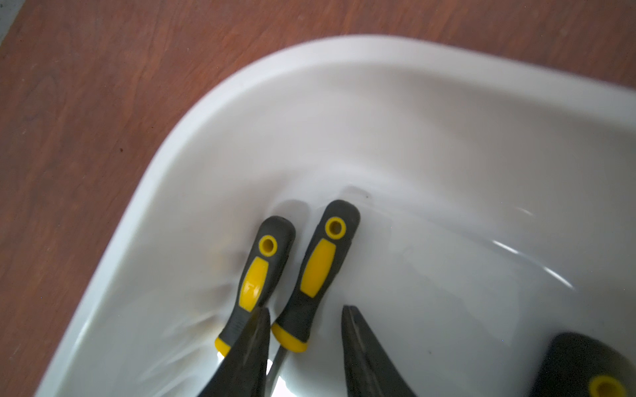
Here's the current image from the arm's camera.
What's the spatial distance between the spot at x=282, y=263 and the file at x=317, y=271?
0.016 metres
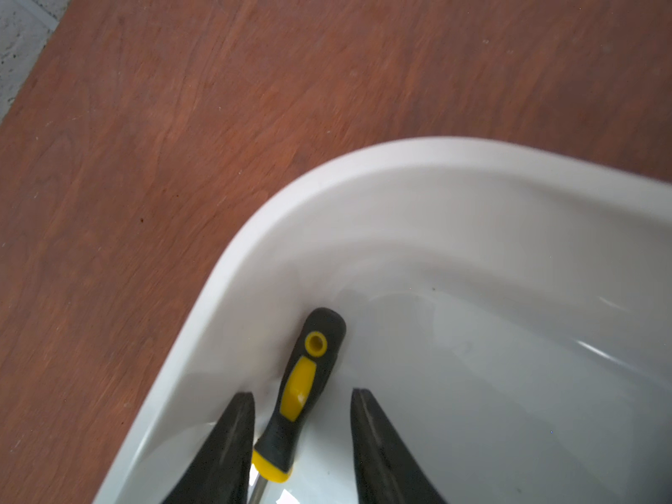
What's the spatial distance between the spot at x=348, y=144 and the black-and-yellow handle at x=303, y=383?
0.096 metres
